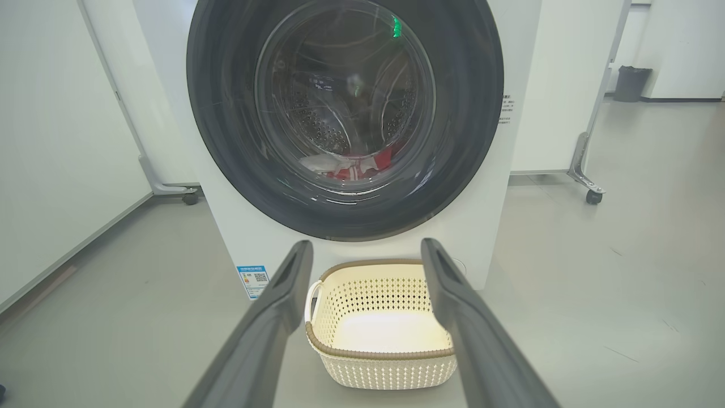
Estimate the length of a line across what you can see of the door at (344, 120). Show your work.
Actual span: about 46.1 cm
Opposite edges: (196, 120), (497, 120)
Apparent span = 497 - 196 = 301 px
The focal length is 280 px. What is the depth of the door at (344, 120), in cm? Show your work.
Depth = focal length * actual span / apparent span = 280 * 46.1 / 301 = 42.9 cm
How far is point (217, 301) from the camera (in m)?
0.72
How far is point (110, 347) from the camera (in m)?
0.61
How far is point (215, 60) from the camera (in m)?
0.39
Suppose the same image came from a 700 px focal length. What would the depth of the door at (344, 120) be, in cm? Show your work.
Depth = focal length * actual span / apparent span = 700 * 46.1 / 301 = 107.2 cm
